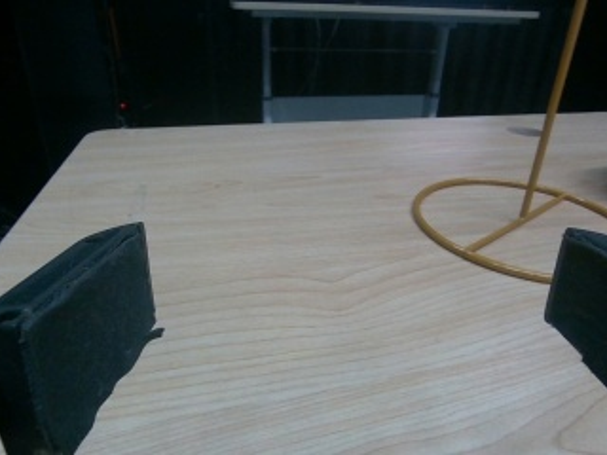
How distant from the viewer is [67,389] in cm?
6.4

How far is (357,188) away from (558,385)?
8.72 inches

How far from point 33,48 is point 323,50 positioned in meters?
1.05

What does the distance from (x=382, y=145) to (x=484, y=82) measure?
6.630 feet

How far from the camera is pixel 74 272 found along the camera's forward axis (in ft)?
0.23

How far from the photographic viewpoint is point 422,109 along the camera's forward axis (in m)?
1.87

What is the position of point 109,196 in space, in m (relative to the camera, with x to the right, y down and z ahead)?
(-0.159, -0.026, 0.337)

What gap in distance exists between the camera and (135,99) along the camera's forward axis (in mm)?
1866

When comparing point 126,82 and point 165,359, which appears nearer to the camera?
point 165,359

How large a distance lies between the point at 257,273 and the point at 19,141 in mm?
1295

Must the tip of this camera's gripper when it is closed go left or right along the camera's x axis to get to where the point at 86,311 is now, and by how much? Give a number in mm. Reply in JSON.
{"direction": "left", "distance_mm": 49}

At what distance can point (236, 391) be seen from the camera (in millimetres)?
169

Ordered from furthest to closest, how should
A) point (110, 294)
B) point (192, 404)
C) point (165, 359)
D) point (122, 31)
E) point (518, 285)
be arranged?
point (122, 31) → point (518, 285) → point (165, 359) → point (192, 404) → point (110, 294)

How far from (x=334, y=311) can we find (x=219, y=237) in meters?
0.10

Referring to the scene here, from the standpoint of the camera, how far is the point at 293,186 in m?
0.36

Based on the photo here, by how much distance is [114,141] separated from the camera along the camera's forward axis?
0.47 m

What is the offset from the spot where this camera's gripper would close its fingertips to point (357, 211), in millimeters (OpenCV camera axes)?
(30, -19, 206)

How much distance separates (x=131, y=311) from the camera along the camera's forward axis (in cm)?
8.4

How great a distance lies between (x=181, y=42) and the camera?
5.191 ft

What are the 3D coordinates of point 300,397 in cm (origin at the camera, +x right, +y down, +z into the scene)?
(-0.1, 6.9, 16.7)

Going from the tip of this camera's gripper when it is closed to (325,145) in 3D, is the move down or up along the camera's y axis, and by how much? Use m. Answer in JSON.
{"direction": "up", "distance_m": 0.101}

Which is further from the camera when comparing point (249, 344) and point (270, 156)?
point (270, 156)

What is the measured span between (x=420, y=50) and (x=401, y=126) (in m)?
1.44

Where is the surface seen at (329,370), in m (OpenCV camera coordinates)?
(0.011, 0.063, 0.179)

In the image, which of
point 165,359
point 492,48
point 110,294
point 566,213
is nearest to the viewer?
point 110,294

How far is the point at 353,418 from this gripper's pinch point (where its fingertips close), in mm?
82

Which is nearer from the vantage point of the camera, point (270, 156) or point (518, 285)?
point (518, 285)
